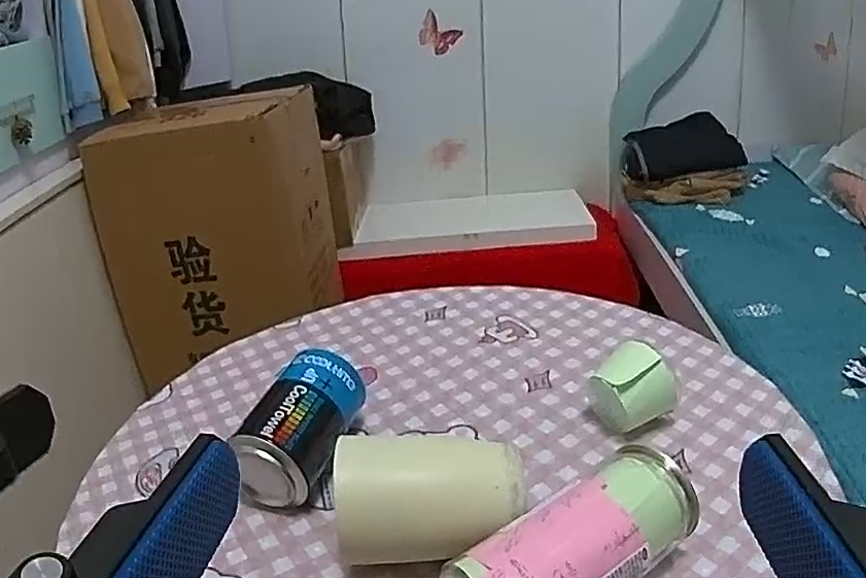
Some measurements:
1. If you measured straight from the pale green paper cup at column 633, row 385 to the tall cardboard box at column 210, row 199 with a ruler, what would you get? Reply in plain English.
Straight line: 38.1 in.
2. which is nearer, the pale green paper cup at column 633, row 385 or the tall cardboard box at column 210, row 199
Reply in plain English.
The pale green paper cup, I think.
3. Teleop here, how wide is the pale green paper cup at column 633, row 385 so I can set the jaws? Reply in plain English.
Roughly 2.6 in.
